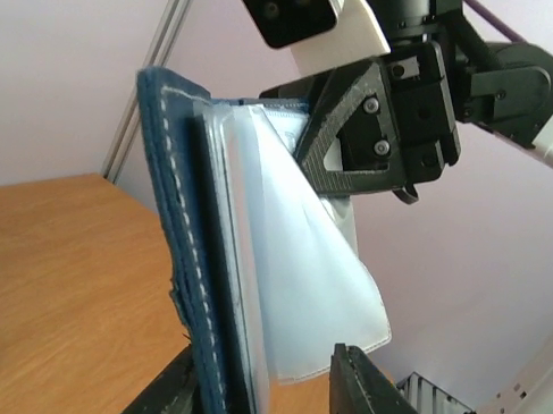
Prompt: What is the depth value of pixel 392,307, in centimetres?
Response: Its depth is about 80.5 cm.

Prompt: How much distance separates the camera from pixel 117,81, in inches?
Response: It's 31.9 in away.

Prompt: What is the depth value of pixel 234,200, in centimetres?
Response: 7.8 cm.

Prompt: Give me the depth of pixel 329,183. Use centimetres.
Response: It's 18.5 cm away.

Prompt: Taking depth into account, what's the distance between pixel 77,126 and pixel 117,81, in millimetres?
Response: The distance is about 110 mm.

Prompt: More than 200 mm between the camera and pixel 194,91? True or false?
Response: false

